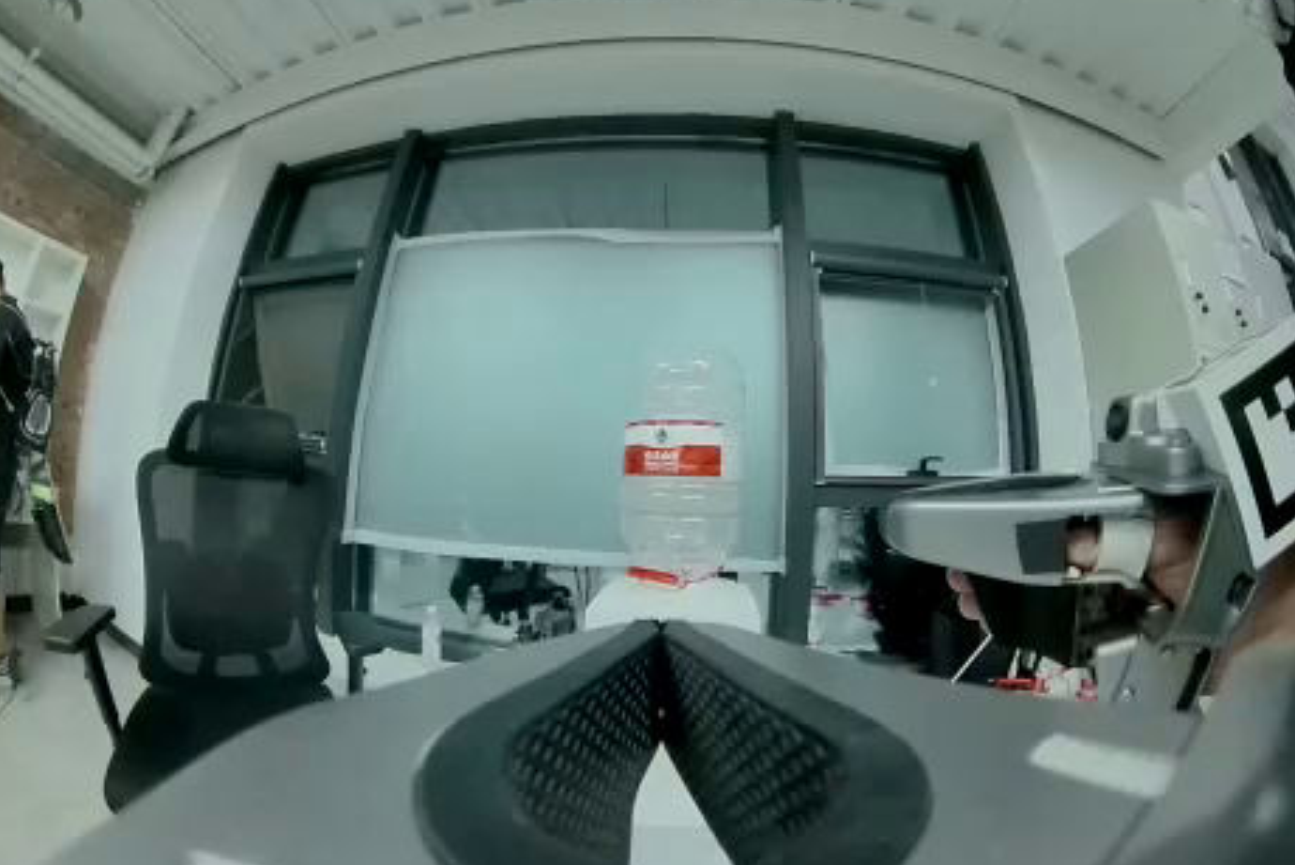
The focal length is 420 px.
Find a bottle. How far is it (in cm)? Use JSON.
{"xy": [682, 443], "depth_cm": 71.8}
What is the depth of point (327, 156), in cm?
165.0
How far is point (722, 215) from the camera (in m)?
1.568
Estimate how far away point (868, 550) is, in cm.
134.0
